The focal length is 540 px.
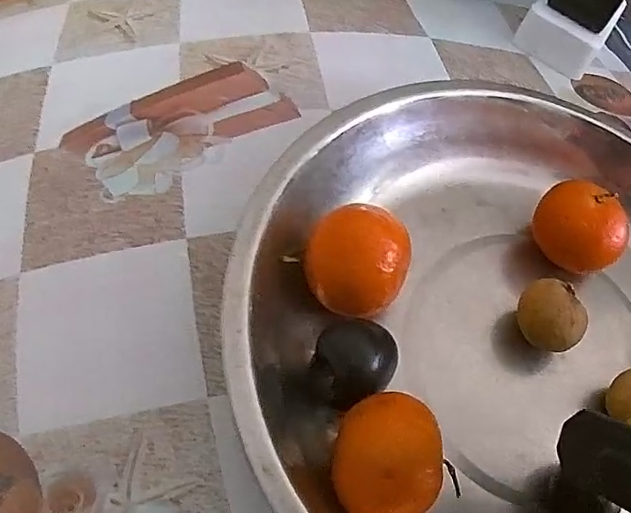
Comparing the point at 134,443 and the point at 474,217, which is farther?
the point at 474,217

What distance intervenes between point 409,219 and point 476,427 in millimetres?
85

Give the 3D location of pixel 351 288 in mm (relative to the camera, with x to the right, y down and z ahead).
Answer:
(11, 10, 165)

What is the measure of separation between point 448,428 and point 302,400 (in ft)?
0.168

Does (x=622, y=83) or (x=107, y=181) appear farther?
(x=622, y=83)

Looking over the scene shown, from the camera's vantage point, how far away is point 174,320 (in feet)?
0.589

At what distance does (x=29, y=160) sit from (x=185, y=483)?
153 millimetres

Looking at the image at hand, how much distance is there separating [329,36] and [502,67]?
0.320ft

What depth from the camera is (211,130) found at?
0.227 m

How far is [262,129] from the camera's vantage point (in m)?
0.230

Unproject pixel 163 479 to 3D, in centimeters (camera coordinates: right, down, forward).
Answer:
(-4.9, 6.4, 15.0)

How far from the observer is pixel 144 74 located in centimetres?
24.3

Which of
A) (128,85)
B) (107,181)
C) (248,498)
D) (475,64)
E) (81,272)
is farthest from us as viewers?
(475,64)

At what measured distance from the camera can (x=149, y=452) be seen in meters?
0.155

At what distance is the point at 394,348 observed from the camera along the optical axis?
0.160 meters

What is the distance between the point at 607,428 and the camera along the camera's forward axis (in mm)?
111

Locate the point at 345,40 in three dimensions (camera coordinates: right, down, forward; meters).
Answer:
(0.010, -0.115, 0.272)

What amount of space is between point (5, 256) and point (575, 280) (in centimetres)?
23.0

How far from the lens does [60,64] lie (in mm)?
245

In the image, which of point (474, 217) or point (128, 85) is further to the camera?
point (128, 85)

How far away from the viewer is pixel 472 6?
1.051 feet

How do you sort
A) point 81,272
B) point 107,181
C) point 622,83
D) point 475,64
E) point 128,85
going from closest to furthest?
point 81,272, point 107,181, point 128,85, point 475,64, point 622,83

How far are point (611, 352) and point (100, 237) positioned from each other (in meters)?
0.204
